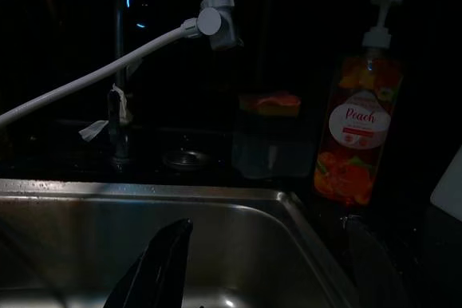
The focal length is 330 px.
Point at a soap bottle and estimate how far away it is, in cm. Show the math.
Pixel: (367, 83)
Edges: (333, 90), (393, 106)
Size in the image = √((393 - 333)² + (106 - 90)²) = 62 px
Actual size ≈ 8.3 cm
Depth = focal length × actual size / size in the image = 330 × 8.3 / 62 = 44.2 cm
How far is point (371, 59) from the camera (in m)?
0.425
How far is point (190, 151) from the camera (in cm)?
59.1
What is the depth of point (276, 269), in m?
0.480
